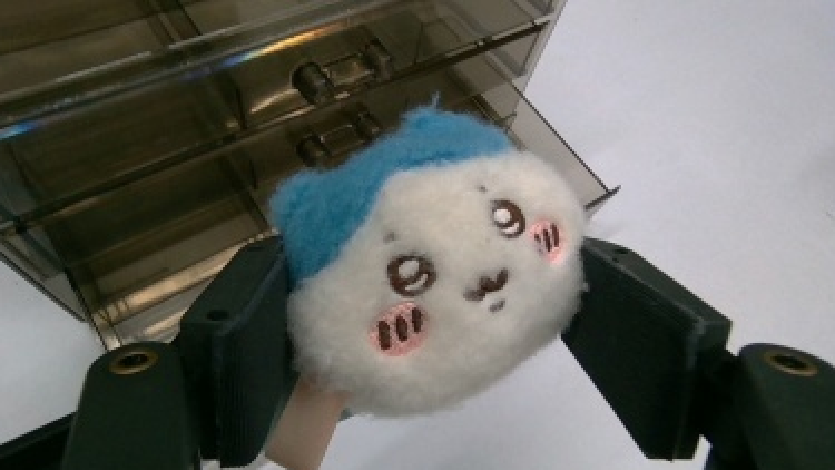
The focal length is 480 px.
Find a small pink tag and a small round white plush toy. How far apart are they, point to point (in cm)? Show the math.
Small pink tag: pixel (310, 417), depth ≈ 8.9 cm
Small round white plush toy: pixel (430, 230), depth ≈ 8.3 cm
Difference in the image plane ≈ 4.1 cm
Depth difference = 8.9 − 8.3 = 0.6 cm
Total distance = √(difference in the image plane² + depth difference²) = √(4.1² + 0.6²) = 4.1 cm
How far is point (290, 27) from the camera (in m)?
0.143
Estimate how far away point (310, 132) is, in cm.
18.2
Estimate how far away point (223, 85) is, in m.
0.143
